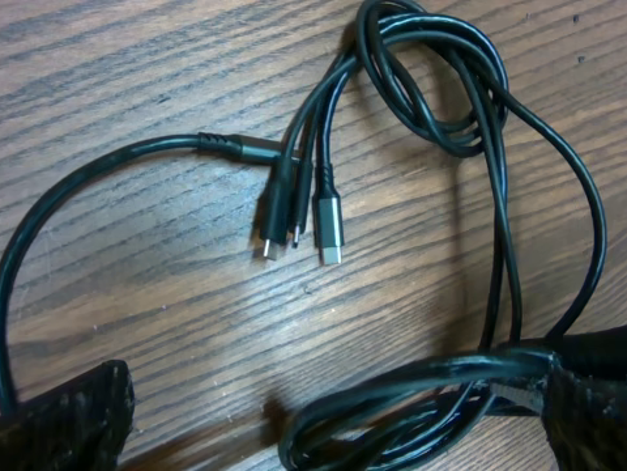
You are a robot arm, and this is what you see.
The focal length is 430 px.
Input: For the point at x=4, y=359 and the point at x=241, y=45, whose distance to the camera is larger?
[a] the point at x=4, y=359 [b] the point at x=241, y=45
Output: b
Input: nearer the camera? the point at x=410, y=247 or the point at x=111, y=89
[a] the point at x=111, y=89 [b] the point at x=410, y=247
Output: a
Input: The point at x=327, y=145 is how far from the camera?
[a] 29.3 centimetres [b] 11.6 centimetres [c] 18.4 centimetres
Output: c
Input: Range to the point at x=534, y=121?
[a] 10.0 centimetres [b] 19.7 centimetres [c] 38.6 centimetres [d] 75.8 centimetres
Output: b
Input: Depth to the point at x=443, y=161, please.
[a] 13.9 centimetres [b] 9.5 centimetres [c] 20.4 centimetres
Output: c
